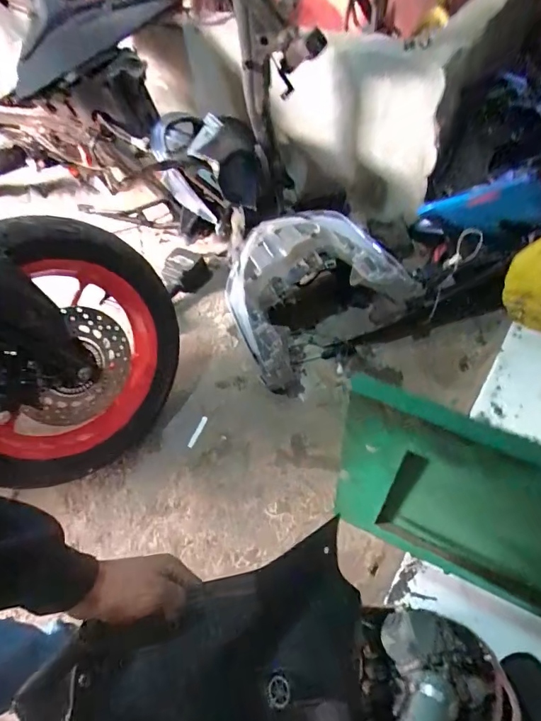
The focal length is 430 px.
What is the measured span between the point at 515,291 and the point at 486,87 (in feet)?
1.60

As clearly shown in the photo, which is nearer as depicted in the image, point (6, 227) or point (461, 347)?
point (6, 227)

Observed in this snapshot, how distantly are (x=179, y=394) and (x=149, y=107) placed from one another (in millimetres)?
742

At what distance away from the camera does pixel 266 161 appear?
1.18 meters

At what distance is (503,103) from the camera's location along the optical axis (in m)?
1.00

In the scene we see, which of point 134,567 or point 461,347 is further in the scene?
point 461,347

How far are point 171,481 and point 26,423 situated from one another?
0.31m

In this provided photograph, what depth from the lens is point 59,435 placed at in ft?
2.72

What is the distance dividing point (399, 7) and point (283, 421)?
1.36 metres

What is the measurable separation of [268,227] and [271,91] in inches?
12.32

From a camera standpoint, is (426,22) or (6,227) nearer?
(6,227)

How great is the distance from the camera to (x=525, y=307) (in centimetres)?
89.4

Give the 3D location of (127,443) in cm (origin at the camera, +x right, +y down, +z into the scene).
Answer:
(-31.6, 18.2, 94.3)

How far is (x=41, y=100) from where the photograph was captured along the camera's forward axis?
3.337 ft

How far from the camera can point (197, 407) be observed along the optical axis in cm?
101.1

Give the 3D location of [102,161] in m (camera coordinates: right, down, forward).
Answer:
(-0.452, -0.534, 1.149)

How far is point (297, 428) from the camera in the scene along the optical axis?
954mm

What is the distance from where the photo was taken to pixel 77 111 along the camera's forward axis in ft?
3.43

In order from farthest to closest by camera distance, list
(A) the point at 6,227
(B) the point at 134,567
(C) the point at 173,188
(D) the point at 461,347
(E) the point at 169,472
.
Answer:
(C) the point at 173,188
(D) the point at 461,347
(E) the point at 169,472
(A) the point at 6,227
(B) the point at 134,567

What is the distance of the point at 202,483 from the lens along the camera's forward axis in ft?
3.00

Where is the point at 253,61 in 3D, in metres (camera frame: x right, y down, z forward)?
(-0.038, -0.660, 0.944)

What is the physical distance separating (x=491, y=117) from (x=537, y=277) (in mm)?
430

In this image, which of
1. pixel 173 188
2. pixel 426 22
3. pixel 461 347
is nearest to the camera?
pixel 461 347
